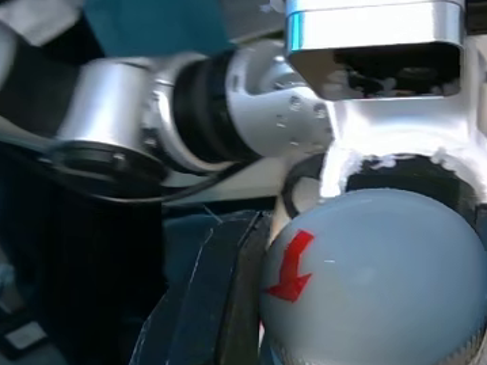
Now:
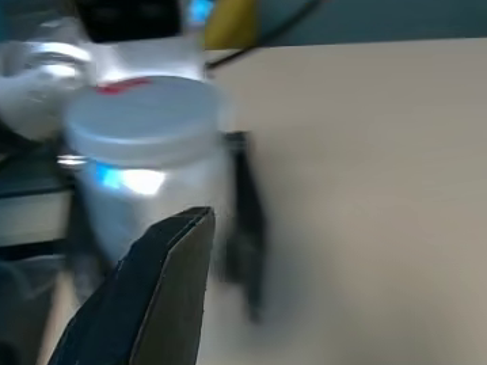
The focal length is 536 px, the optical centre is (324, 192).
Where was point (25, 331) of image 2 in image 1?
hidden
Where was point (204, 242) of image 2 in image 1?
on the gripper
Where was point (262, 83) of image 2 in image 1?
out of view
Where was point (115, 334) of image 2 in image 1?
on the gripper
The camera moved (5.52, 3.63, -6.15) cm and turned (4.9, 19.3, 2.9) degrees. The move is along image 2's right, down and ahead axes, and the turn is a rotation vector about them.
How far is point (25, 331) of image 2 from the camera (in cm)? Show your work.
In image 1: hidden, so can't triangulate
Estimated depth ≈ 127.5 cm
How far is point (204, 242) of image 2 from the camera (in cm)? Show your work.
In image 1: it moves with the camera, so can't triangulate
Estimated depth ≈ 12.0 cm
